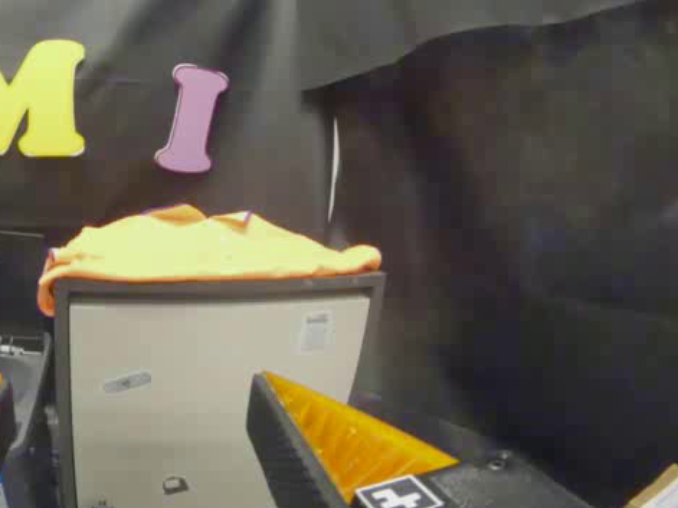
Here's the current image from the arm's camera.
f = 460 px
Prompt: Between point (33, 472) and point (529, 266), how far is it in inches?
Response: 32 inches

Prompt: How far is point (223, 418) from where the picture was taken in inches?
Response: 21 inches

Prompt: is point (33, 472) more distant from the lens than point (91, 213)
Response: no

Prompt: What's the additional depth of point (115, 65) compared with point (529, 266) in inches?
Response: 5 inches

